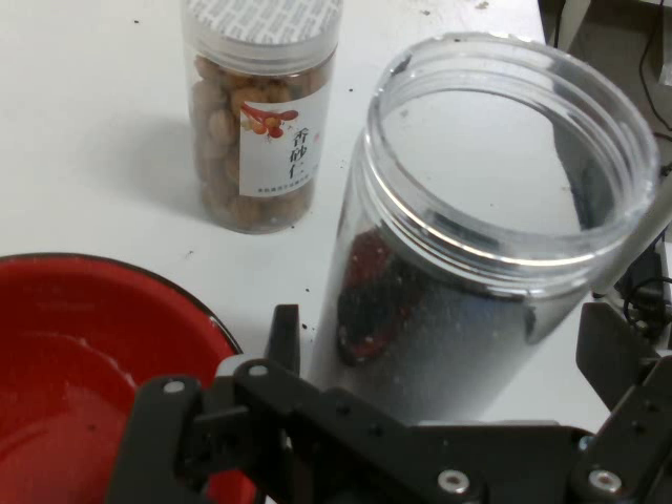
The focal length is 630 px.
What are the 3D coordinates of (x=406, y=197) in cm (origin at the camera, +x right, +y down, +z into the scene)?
(1.4, -1.1, 13.0)

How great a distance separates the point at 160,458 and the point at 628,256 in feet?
2.963

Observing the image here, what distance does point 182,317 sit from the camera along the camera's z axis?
234mm

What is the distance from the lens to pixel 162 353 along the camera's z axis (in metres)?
0.246

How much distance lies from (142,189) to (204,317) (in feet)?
0.432

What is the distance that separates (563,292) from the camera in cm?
14.3

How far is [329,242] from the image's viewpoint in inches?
13.15

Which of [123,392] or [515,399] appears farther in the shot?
[515,399]

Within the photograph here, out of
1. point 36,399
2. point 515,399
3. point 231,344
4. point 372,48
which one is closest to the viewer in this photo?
point 231,344

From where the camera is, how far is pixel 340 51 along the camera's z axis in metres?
0.425

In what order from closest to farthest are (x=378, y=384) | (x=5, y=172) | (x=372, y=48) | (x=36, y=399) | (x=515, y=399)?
1. (x=378, y=384)
2. (x=36, y=399)
3. (x=515, y=399)
4. (x=5, y=172)
5. (x=372, y=48)

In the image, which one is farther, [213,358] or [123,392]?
[123,392]

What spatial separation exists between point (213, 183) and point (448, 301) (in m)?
0.189

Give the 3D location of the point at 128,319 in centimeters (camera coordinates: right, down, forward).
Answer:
(-8.0, 2.6, 24.5)

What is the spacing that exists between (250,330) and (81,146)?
0.476 feet

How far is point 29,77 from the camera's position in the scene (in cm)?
37.3

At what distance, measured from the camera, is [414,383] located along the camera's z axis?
18.0 centimetres

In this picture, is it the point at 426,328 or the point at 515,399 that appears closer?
the point at 426,328

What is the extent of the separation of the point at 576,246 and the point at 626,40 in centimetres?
149.5

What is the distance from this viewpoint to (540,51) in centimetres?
14.4

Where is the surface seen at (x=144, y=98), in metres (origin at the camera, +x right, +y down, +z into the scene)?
(-0.113, -0.090, 0.376)

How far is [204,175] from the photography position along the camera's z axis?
31.1 cm

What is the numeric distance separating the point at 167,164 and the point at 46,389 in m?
0.139
